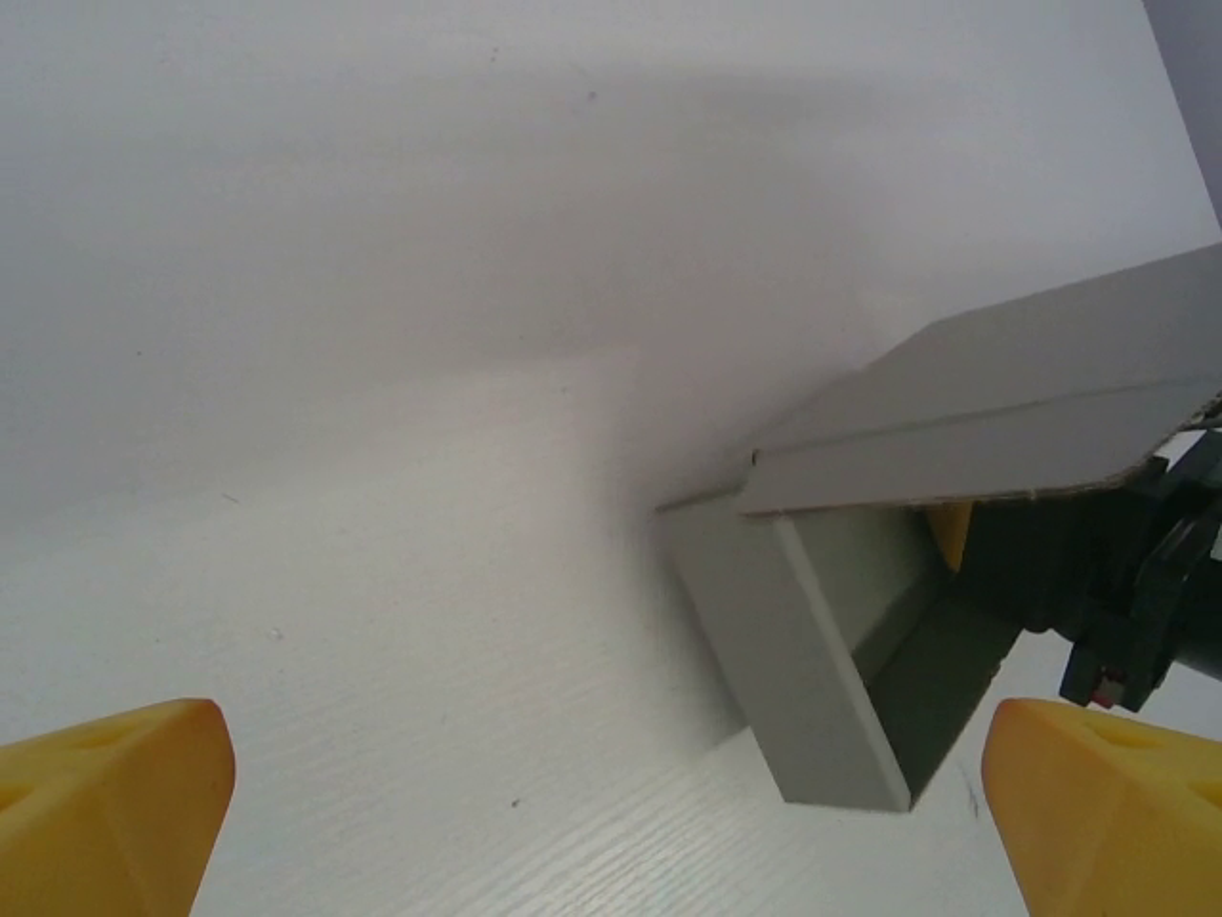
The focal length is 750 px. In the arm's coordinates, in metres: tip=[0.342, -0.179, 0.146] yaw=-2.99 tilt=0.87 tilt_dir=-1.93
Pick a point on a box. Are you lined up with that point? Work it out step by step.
Box: at (821, 669)
Where the gripper would land if lowered vertically: (379, 698)
Error right in the picture ~ 0.104 m
Error up in the picture ~ 0.008 m
Picture right, in the arm's axes = (cos(yaw), sin(yaw)) = (cos(-2.99), sin(-2.99)) = (-0.989, -0.151)
Picture up, in the arm's axes = (-sin(yaw), cos(yaw)) = (0.151, -0.989)
Move = error right * picture right + error up * picture up = 0.104 * (-0.989, -0.151) + 0.008 * (0.151, -0.989) = (-0.102, -0.024) m
Goal = tip + move = (0.342, -0.179) + (-0.102, -0.024) = (0.240, -0.203) m
Distance to move = sqrt((-0.102)**2 + (-0.024)**2) = 0.105 m
Lined up (within 0.02 m)? 0.105 >= 0.02, so no
